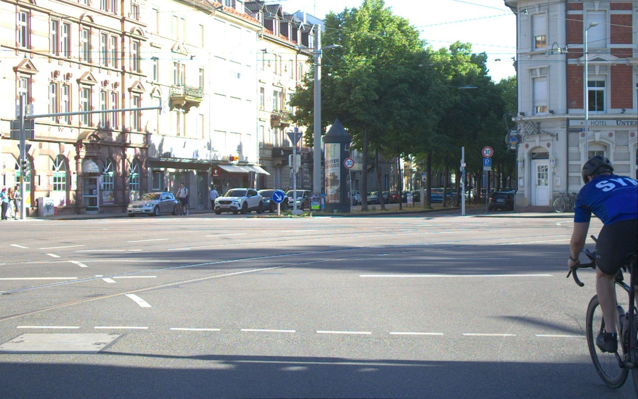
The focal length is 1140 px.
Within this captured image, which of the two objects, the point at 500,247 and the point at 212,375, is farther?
the point at 500,247

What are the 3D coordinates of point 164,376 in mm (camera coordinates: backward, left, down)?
(-8478, 1133, 1342)

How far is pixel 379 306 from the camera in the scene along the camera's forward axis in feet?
43.0

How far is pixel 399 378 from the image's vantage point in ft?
28.1

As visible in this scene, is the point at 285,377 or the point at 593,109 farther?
the point at 593,109

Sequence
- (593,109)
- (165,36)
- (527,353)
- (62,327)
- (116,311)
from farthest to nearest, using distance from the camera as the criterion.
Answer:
(165,36), (593,109), (116,311), (62,327), (527,353)

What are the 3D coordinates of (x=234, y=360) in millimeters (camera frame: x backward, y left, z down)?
(-9274, 673, 1332)

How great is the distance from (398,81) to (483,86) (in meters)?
12.7

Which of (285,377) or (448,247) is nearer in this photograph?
(285,377)

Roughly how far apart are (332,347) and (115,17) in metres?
63.8

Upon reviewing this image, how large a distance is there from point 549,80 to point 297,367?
5194 centimetres

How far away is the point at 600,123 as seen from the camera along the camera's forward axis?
57305 mm

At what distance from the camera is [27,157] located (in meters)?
60.8

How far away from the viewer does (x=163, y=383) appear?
322 inches

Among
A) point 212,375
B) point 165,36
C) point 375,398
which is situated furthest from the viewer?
point 165,36

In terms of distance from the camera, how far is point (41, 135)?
58.4m

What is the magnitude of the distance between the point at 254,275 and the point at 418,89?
175ft

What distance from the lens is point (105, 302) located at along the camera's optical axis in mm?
13169

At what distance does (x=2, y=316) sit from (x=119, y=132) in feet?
199

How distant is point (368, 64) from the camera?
216ft

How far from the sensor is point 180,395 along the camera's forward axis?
7.81 metres

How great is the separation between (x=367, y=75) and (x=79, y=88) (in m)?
17.0

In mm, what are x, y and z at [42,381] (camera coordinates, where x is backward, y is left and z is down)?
(-8112, 1954, 1313)
